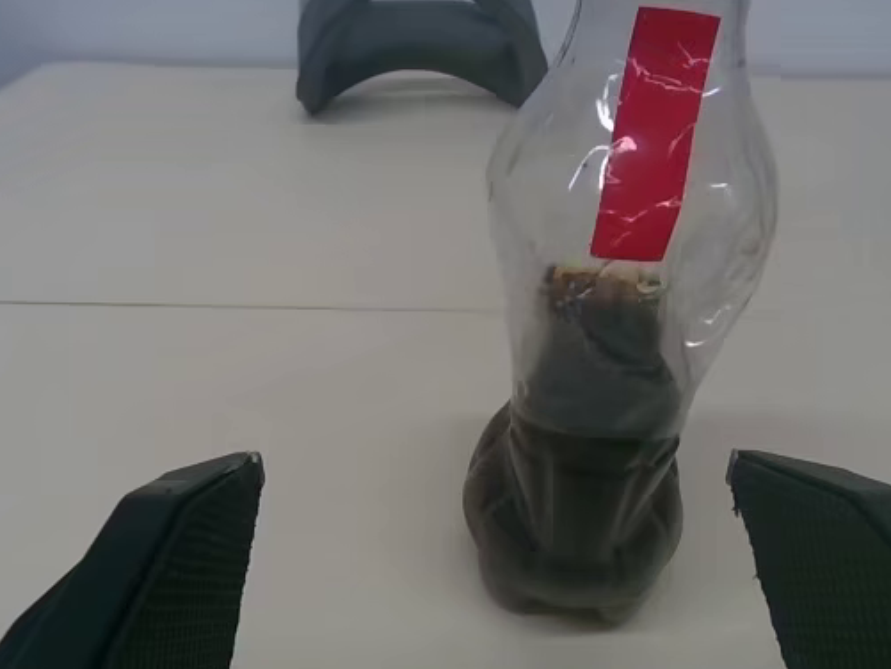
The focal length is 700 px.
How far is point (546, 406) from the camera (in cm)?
13.7
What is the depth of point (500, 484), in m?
0.161
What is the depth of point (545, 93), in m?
0.115
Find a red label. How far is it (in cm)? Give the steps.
Position in the image: (671, 48)
Opposite edges: (614, 128), (692, 144)
Size in the image = √((692 − 614)² + (144 − 128)²) = 80 px
True size ≈ 1.3 cm
Depth = focal length × true size / size in the image = 700 × 1.3 / 80 = 11.4 cm
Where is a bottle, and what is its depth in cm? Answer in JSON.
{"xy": [630, 177], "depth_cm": 11.0}
